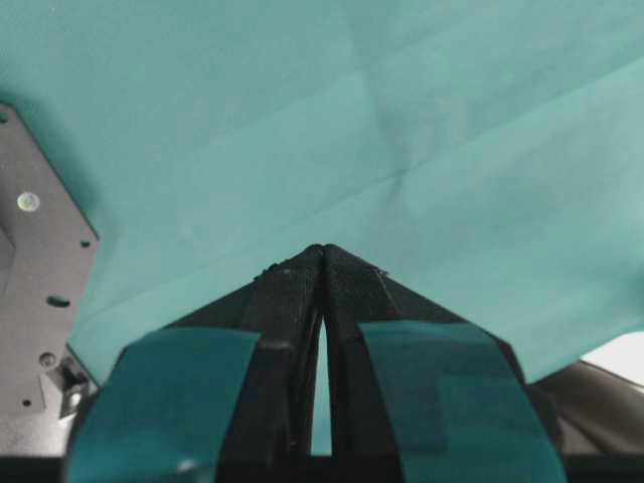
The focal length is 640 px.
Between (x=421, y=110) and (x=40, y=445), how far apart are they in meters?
0.323

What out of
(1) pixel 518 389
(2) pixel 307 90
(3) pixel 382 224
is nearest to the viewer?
(1) pixel 518 389

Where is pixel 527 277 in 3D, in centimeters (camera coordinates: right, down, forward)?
(16.6, 3.1, 49.2)

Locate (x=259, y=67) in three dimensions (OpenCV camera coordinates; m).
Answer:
(-0.030, -0.096, 0.365)

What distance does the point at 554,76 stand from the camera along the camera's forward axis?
0.426 metres

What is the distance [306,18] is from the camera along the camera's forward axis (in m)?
0.362

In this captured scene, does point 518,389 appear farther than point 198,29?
No

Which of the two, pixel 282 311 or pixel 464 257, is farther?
pixel 464 257

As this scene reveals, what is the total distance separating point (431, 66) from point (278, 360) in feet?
1.100

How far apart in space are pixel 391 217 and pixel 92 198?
193 millimetres

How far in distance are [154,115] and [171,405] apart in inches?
11.92

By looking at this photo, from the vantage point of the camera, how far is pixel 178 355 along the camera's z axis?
91 millimetres

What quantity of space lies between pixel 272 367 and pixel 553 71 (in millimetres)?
392

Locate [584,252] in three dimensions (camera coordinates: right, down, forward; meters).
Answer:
(0.212, 0.012, 0.498)

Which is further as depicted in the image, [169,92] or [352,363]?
[169,92]

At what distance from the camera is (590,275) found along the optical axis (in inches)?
20.11

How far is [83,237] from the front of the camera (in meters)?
0.355

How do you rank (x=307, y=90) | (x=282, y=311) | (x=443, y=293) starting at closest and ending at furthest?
(x=282, y=311) → (x=307, y=90) → (x=443, y=293)

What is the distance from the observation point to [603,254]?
19.89 inches

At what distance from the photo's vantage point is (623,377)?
1.885 ft

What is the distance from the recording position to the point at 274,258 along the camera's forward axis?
0.420 m

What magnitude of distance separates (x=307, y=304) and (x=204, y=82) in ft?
0.859

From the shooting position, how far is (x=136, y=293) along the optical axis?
0.402 meters
